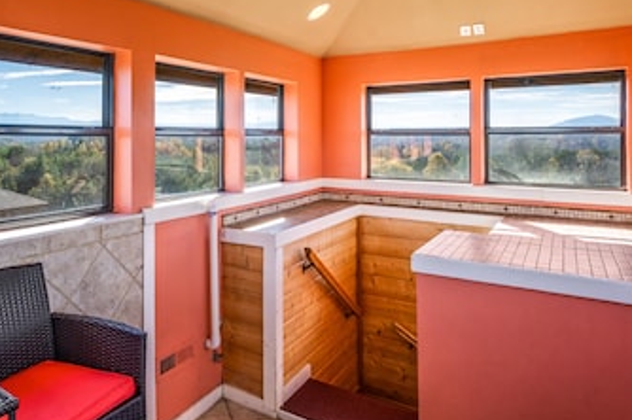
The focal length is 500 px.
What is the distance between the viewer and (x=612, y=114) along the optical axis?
520 centimetres

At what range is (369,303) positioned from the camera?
5.71 metres

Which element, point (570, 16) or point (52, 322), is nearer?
point (52, 322)

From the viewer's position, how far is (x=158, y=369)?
357 centimetres

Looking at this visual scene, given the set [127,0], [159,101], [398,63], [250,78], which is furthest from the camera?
[398,63]

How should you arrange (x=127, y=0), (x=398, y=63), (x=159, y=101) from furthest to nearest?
(x=398, y=63), (x=159, y=101), (x=127, y=0)

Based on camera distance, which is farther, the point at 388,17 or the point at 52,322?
the point at 388,17

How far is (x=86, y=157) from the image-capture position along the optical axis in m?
3.08

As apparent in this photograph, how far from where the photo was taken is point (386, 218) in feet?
18.4

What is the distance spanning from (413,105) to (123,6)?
362cm

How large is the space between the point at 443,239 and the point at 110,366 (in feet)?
8.52

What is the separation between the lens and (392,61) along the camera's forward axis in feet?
18.6

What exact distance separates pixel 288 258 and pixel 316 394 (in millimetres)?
1182

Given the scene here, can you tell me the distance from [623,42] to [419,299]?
3.16 meters

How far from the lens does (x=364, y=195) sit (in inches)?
235

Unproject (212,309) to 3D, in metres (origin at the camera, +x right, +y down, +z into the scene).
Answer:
(-0.84, 0.77, 4.01)

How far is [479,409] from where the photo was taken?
352 centimetres

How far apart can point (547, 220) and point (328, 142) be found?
2.28 m

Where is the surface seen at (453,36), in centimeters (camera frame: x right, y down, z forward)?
(132, -177, 528)

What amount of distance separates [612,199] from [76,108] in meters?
4.62

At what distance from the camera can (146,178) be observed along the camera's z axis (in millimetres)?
3363

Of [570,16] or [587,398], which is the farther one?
[570,16]

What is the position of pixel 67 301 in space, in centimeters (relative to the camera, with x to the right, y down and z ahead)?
(-145, 54, 277)
